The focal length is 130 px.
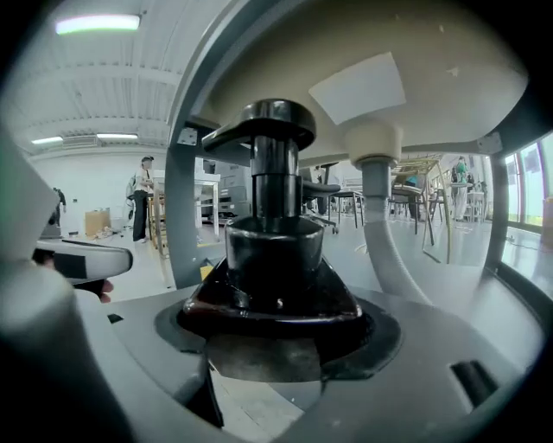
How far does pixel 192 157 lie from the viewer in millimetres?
246

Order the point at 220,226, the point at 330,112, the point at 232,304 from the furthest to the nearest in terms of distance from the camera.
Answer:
1. the point at 220,226
2. the point at 330,112
3. the point at 232,304

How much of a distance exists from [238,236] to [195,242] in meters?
0.251

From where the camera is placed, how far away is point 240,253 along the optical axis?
0.078m

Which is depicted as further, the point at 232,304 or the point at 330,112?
the point at 330,112

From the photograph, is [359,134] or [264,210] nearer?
[264,210]

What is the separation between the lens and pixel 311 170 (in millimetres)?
1518

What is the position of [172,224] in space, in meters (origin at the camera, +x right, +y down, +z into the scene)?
(-0.218, 0.013, 0.231)

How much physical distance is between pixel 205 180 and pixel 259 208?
94.1 centimetres

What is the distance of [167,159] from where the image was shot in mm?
210

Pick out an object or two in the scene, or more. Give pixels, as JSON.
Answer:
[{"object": "bottle", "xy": [272, 226]}, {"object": "drain pipe", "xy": [380, 216]}]

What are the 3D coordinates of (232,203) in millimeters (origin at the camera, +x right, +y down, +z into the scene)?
(-493, -164, 1427)

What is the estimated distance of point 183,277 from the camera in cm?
24.7

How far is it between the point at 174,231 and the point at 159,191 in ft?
2.406

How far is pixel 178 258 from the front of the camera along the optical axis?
0.787ft

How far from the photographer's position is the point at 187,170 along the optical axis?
0.799 feet

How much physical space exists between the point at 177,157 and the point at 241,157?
17.5cm

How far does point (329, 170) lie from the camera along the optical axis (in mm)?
1325
